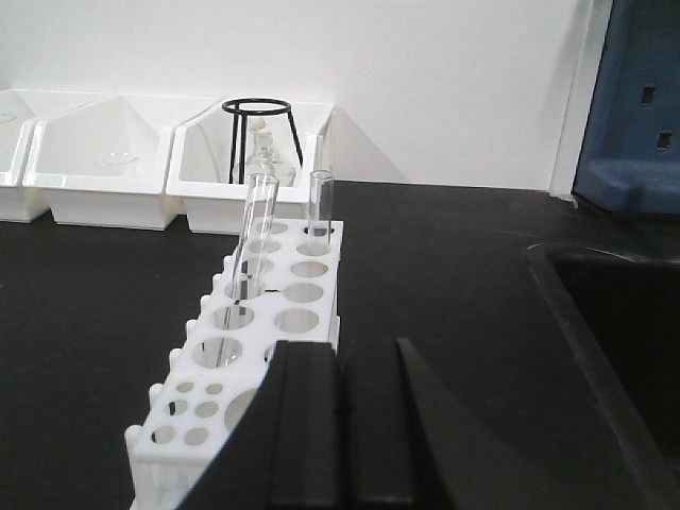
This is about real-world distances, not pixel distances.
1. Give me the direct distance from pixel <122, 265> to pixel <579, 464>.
16.9 inches
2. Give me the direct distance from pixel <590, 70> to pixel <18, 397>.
27.4 inches
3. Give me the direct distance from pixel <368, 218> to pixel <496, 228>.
6.0 inches
